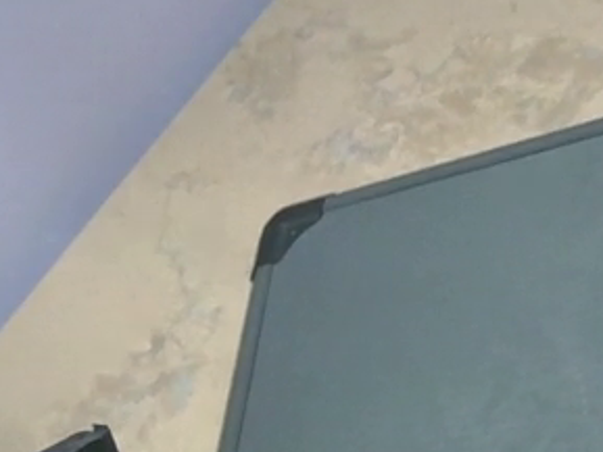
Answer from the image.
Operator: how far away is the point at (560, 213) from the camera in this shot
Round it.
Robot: The point at (560, 213) sits 40 centimetres from the camera.
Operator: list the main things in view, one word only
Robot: board
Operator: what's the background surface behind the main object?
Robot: a blotchy beige surface
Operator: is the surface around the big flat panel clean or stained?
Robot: stained and patchy
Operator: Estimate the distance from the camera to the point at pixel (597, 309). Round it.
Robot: From where the picture was taken, the point at pixel (597, 309) is about 36 centimetres away.
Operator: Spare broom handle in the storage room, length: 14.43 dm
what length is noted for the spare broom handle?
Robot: The spare broom handle is noted as 14.43 dm long.
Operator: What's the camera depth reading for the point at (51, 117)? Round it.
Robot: Looking through the camera, the point at (51, 117) is about 80 centimetres away.
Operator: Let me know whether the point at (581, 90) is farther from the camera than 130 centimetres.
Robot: no
